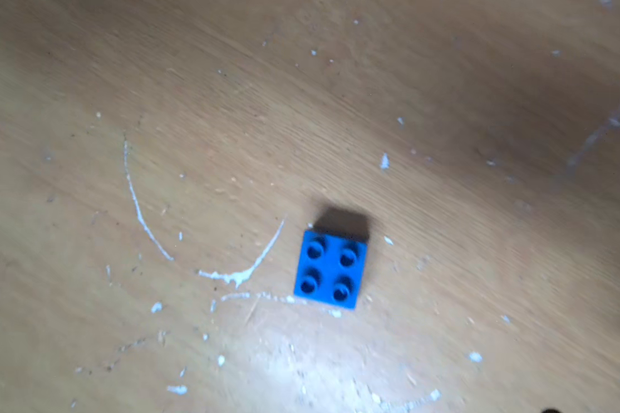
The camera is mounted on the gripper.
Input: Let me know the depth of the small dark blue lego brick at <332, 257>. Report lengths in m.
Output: The small dark blue lego brick at <332, 257> sits about 0.178 m away.
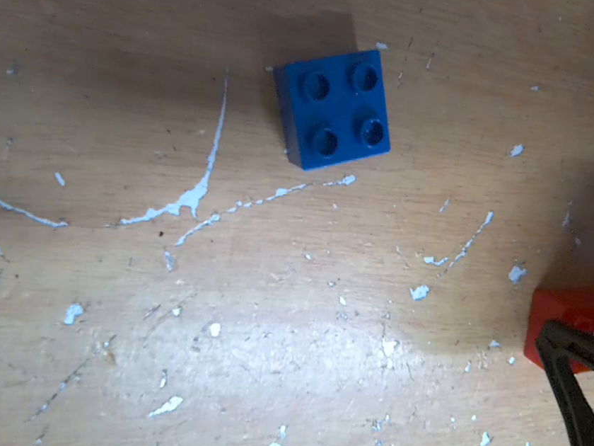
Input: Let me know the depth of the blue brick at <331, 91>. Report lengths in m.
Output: The blue brick at <331, 91> sits about 0.149 m away.
